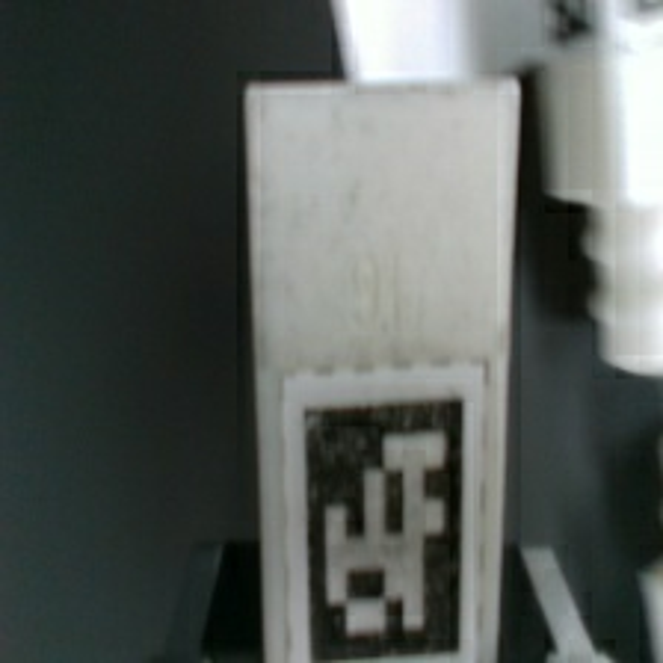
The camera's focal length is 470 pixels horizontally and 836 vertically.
camera-to-surface at (131, 108) distance (inches)	4.9
estimated 3D distance, the surface at (549, 546) to the surface at (22, 554) (inches)	6.1
distance from the surface at (51, 442) to the surface at (187, 374) (inches)	1.6
lens-to-surface at (187, 374) distance (inches)	5.2
the surface at (507, 516) depth (from camera) (inches)	5.6
the surface at (214, 250) to the surface at (131, 108) dist (inches)	1.2
the surface at (51, 442) depth from viewpoint (inches)	5.2
camera range to the surface at (22, 554) (inches)	5.3
